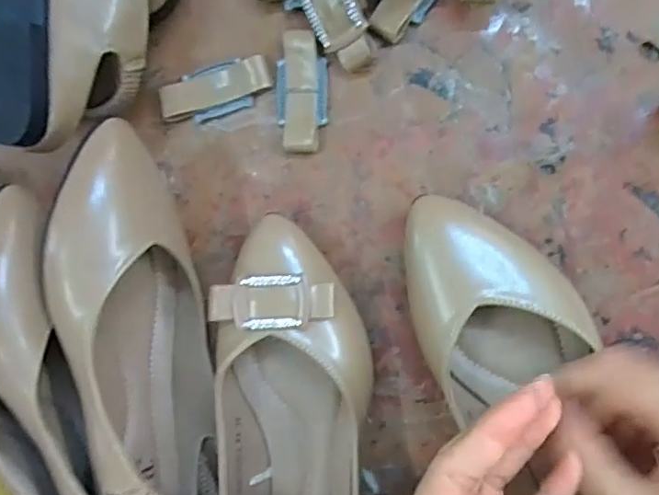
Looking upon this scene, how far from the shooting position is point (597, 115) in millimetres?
290

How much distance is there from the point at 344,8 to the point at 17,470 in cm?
28.9

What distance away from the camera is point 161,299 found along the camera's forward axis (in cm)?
33.4

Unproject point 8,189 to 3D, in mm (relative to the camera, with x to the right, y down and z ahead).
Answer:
(-160, -28, 290)

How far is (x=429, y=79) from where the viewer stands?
309 millimetres

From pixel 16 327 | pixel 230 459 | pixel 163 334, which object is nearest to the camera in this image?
pixel 16 327

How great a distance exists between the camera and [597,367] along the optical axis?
199 mm

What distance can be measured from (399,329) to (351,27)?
169 millimetres

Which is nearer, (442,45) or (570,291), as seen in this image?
(570,291)

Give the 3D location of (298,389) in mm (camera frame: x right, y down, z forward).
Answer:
(-18, 85, 324)

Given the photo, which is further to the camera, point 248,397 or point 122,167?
point 248,397

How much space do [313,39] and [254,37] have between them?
3.7cm

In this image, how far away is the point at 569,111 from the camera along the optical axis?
29.3 cm

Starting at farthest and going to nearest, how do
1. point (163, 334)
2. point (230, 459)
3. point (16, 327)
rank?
point (163, 334)
point (230, 459)
point (16, 327)

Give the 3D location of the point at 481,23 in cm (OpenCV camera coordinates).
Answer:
(8.4, -12.2, 30.2)

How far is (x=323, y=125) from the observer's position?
319mm

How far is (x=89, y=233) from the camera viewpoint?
0.916ft

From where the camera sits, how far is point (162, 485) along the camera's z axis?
0.324 m

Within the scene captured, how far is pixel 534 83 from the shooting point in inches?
11.69

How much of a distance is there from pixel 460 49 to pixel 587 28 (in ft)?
0.220

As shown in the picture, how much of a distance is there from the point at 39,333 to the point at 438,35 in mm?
258

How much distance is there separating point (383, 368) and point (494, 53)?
0.617ft

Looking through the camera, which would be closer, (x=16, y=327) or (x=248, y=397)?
(x=16, y=327)
